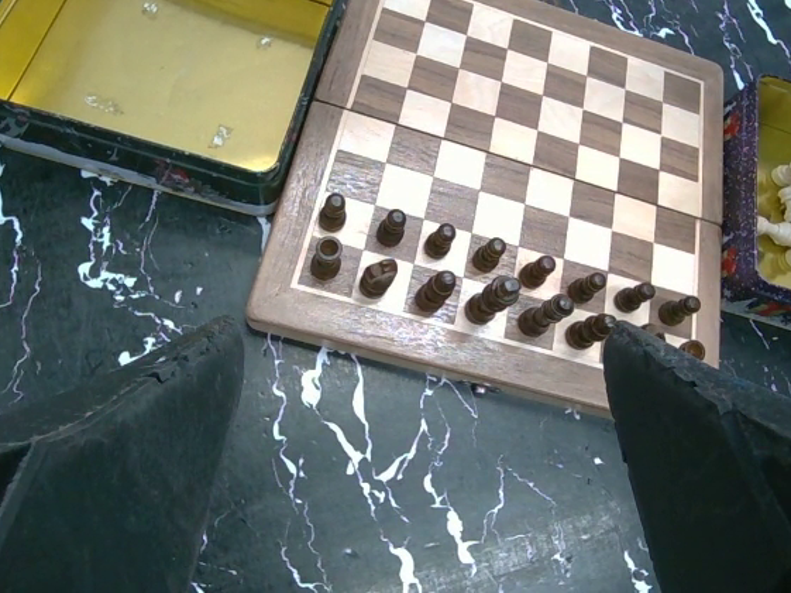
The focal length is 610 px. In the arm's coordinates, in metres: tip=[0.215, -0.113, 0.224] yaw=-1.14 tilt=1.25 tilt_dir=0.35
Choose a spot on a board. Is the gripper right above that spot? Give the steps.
Board: pixel (453, 137)
Spot straight below the gripper: (335, 423)
Error right in the picture ~ 0.062 m
Error up in the picture ~ 0.177 m
Picture right, in the arm's axes = (cos(yaw), sin(yaw)) = (cos(-1.14), sin(-1.14)) = (0.418, -0.909)
Picture up, in the arm's axes = (-sin(yaw), cos(yaw)) = (0.909, 0.418)
Move = error right * picture right + error up * picture up = 0.062 * (0.418, -0.909) + 0.177 * (0.909, 0.418) = (0.187, 0.018) m
New position = tip + move = (0.215, -0.113) + (0.187, 0.018) = (0.402, -0.095) m
Distance to move = sqrt(0.187**2 + 0.018**2) = 0.188 m
Lined up (within 0.02 m)? 0.188 >= 0.02, so no
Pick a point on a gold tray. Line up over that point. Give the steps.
Gold tray: pixel (150, 34)
Spot straight below the gripper: (335, 423)
Error right in the picture ~ -0.135 m
Error up in the picture ~ 0.242 m
Picture right, in the arm's axes = (cos(yaw), sin(yaw)) = (cos(-1.14), sin(-1.14)) = (0.418, -0.909)
Picture up, in the arm's axes = (-sin(yaw), cos(yaw)) = (0.909, 0.418)
Move = error right * picture right + error up * picture up = -0.135 * (0.418, -0.909) + 0.242 * (0.909, 0.418) = (0.164, 0.224) m
New position = tip + move = (0.215, -0.113) + (0.164, 0.224) = (0.379, 0.111) m
Distance to move = sqrt(0.164**2 + 0.224**2) = 0.278 m
Already lined up (within 0.02 m)? 0.278 >= 0.02, so no
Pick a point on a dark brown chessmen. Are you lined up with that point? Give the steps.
Dark brown chessmen: pixel (494, 300)
Spot straight below the gripper: (335, 423)
Error right in the picture ~ 0.074 m
Error up in the picture ~ 0.060 m
Picture right, in the arm's axes = (cos(yaw), sin(yaw)) = (cos(-1.14), sin(-1.14)) = (0.418, -0.909)
Picture up, in the arm's axes = (-sin(yaw), cos(yaw)) = (0.909, 0.418)
Move = error right * picture right + error up * picture up = 0.074 * (0.418, -0.909) + 0.060 * (0.909, 0.418) = (0.085, -0.042) m
New position = tip + move = (0.215, -0.113) + (0.085, -0.042) = (0.300, -0.155) m
Distance to move = sqrt(0.085**2 + (-0.042)**2) = 0.095 m
Lined up (within 0.02 m)? 0.095 >= 0.02, so no
